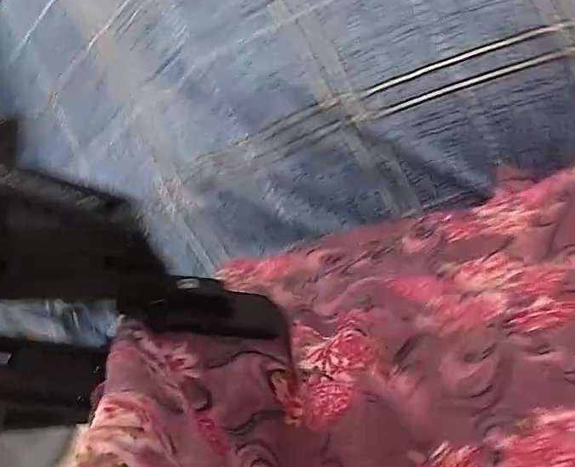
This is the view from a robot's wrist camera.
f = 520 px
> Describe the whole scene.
A black gripper reaches in from the left toward a pink and red floral cloth. Behind the cloth is blue fabric with a plaid pattern of pale and dark lines. The picture is somewhat blurry.
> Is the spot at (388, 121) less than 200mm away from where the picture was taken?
No.
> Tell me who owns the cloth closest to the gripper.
I can't tell from the photo who owns that cloth.
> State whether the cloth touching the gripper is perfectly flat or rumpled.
Rumpled
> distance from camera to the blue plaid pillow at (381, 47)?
311mm.
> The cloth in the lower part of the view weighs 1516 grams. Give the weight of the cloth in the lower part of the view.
The cloth weighs 1516 grams.
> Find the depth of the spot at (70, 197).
117mm.
